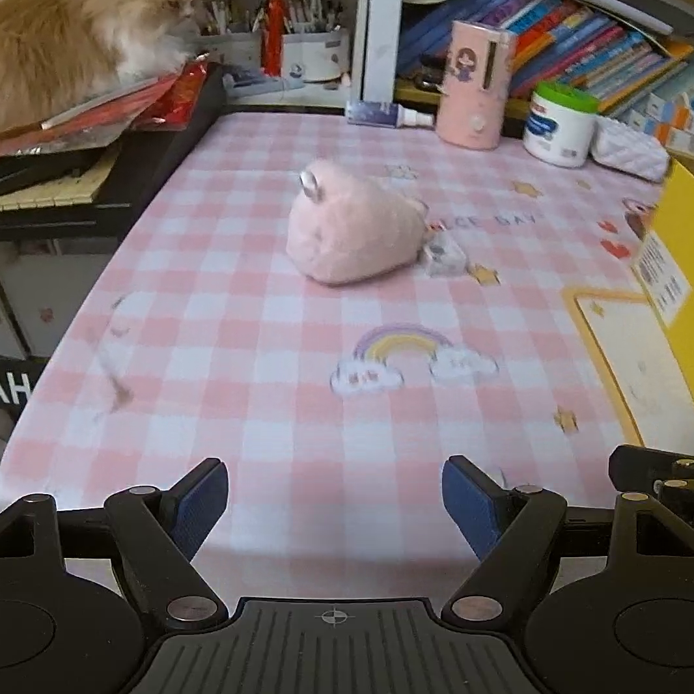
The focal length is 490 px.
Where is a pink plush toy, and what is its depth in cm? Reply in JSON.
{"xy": [351, 230], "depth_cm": 29.7}
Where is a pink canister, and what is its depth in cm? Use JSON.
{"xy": [477, 74], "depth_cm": 49.5}
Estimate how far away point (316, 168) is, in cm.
30.5
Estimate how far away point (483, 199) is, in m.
0.461
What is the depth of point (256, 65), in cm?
72.2
